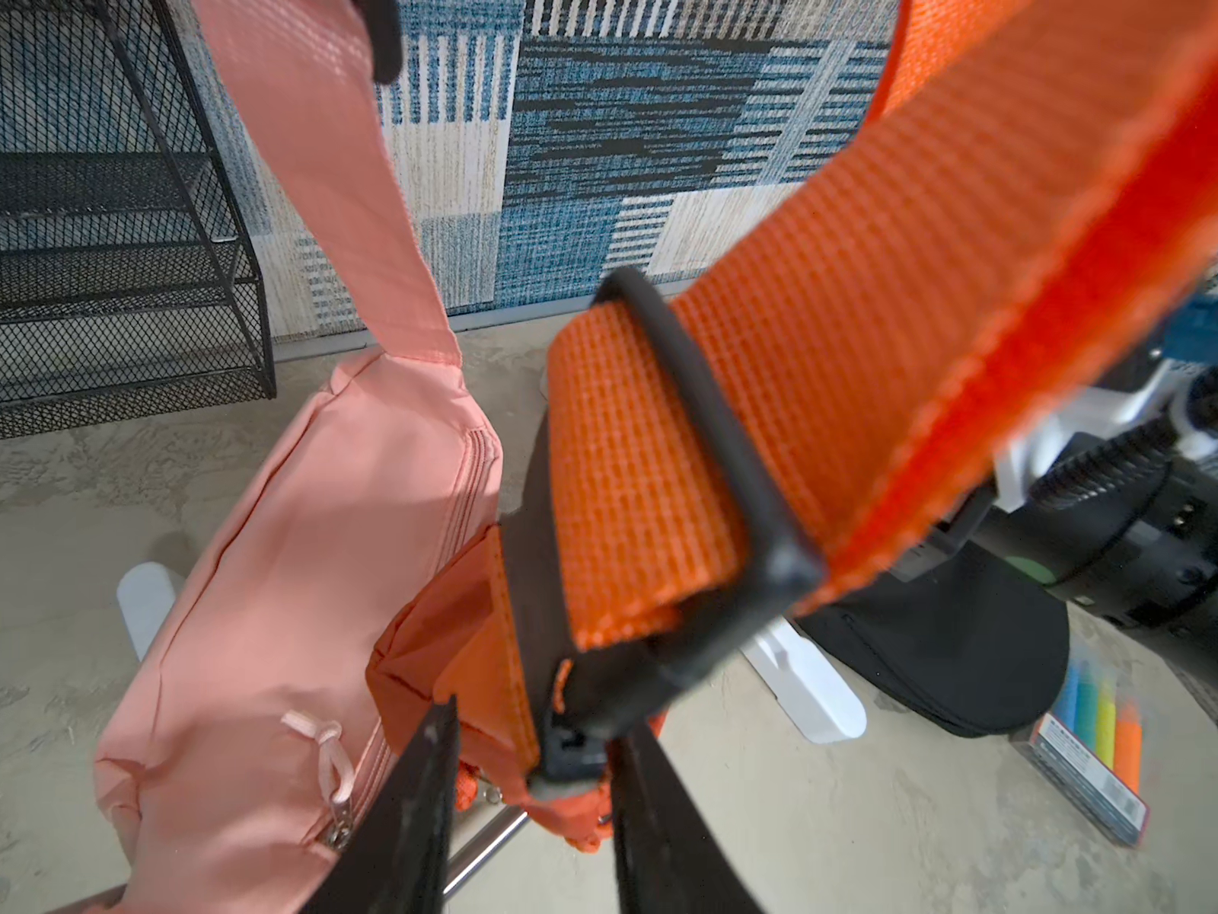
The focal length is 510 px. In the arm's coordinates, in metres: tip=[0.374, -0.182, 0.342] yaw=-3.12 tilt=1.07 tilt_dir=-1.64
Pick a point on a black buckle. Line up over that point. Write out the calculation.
Black buckle: pixel (610, 687)
Spot straight below the gripper: (466, 794)
Error right in the image ~ 0.004 m
Error up in the image ~ 0.001 m
Image right, in the arm's axes = (cos(yaw), sin(yaw)) = (cos(-3.12), sin(-3.12)) = (-1.000, -0.022)
Image up, in the arm's axes = (-sin(yaw), cos(yaw)) = (0.022, -1.000)
Move = error right * image right + error up * image up = 0.004 * (-1.000, -0.022) + 0.001 * (0.022, -1.000) = (-0.004, -0.001) m
Target = tip + move = (0.374, -0.182) + (-0.004, -0.001) = (0.370, -0.183) m
Length of the move = sqrt((-0.004)**2 + (-0.001)**2) = 0.004 m
Lined up to begin with (within 0.02 m)? 0.004 < 0.02, so yes
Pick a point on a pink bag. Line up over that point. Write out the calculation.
Pink bag: pixel (244, 756)
Spot straight below the gripper: (466, 794)
Error right in the image ~ -0.105 m
Error up in the image ~ 0.009 m
Image right, in the arm's axes = (cos(yaw), sin(yaw)) = (cos(-3.12), sin(-3.12)) = (-1.000, -0.022)
Image up, in the arm's axes = (-sin(yaw), cos(yaw)) = (0.022, -1.000)
Move = error right * image right + error up * image up = -0.105 * (-1.000, -0.022) + 0.009 * (0.022, -1.000) = (0.105, -0.007) m
Target = tip + move = (0.374, -0.182) + (0.105, -0.007) = (0.479, -0.189) m
Length of the move = sqrt(0.105**2 + (-0.007)**2) = 0.105 m
Lined up to begin with (within 0.02 m)? 0.105 >= 0.02, so no
